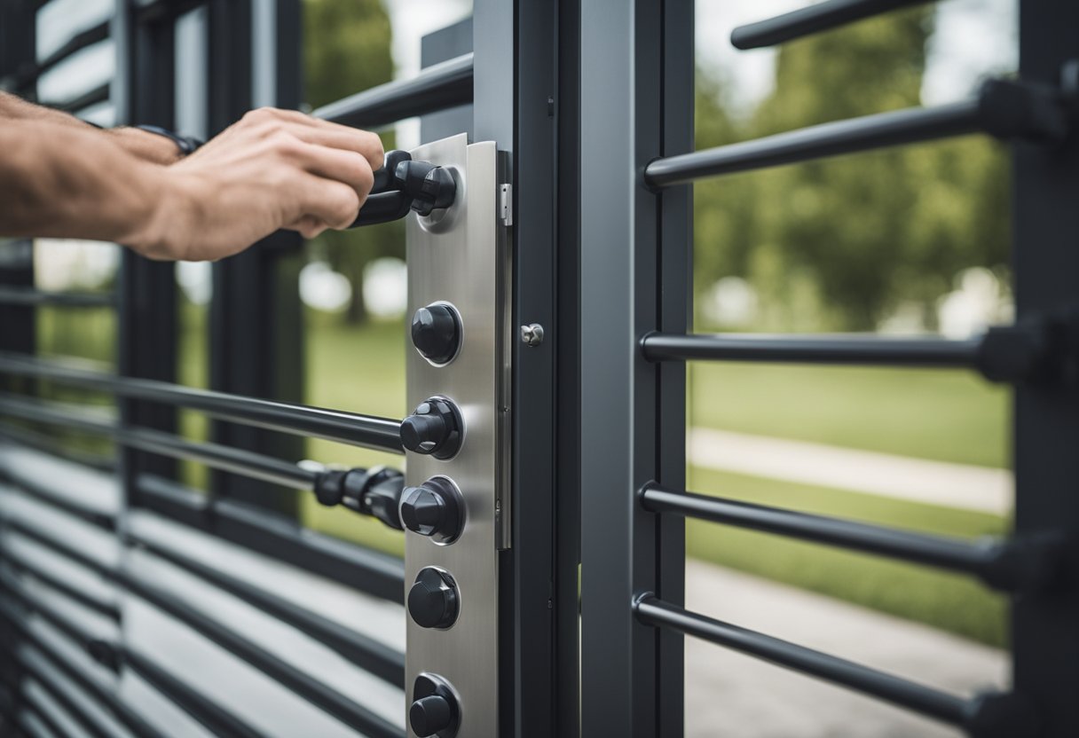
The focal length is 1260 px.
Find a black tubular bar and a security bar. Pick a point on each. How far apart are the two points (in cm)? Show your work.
Black tubular bar: at (878, 132), depth ≈ 96.4 cm
Security bar: at (873, 539), depth ≈ 96.2 cm
Difference across the image ≈ 31.1 cm
Depth difference = 96.4 - 96.2 = 0.2 cm
Distance = √(difference across the image² + depth difference²) = √(31.1² + 0.2²) = 31.1 cm
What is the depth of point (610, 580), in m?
1.035
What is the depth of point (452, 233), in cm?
105.3
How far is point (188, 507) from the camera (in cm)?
128.8
